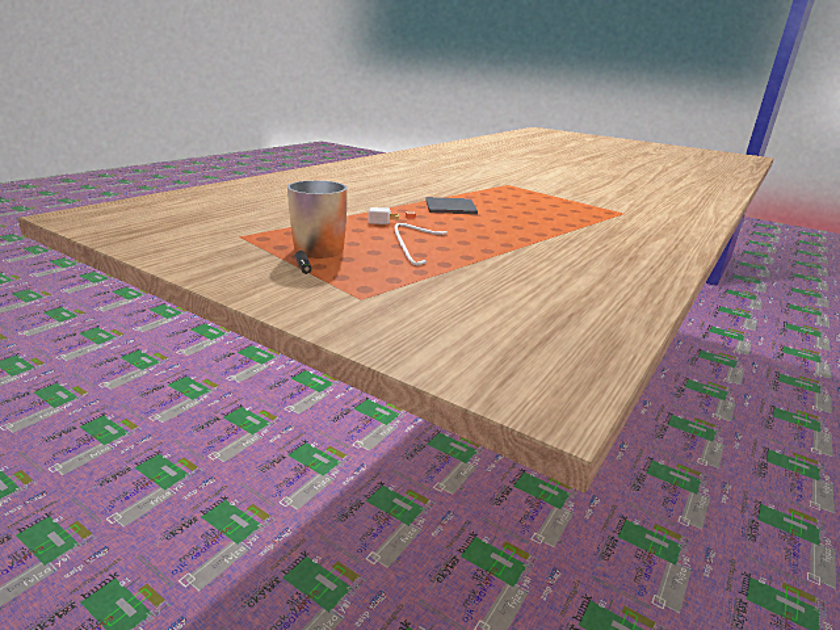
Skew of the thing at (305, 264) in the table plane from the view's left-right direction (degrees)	69°
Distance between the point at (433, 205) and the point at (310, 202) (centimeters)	35.2 cm
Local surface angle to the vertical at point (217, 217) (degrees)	90°
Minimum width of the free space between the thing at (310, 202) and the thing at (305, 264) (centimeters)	1.0 cm
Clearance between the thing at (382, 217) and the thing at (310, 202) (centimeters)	8.2 cm
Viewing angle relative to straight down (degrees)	64°
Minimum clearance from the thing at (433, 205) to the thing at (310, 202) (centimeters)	21.7 cm
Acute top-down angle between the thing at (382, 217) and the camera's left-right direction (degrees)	1°
